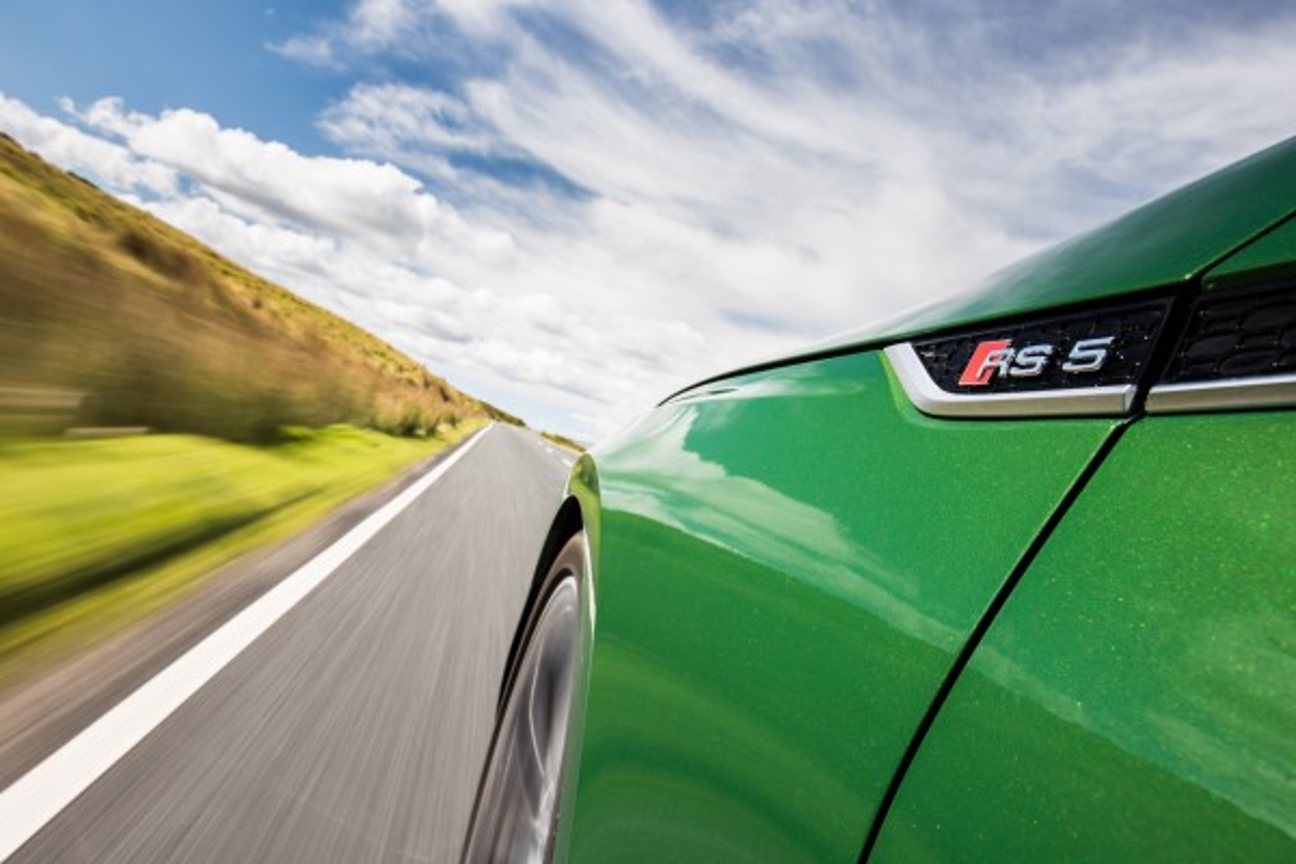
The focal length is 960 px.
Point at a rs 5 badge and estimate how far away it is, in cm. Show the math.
Position in the image: (1031, 359)
Edge pixels: (964, 368), (1109, 351)
Size in the image = sqrt((1109 - 964)^2 + (368 - 351)^2) = 146 px
Real size: about 8.0 cm
Distance from the camera = focal length * real size / size in the image = 960 * 8.0 / 146 = 52.6 cm
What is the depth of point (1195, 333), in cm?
44.6
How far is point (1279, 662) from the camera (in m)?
0.359
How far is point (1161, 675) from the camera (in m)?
0.385
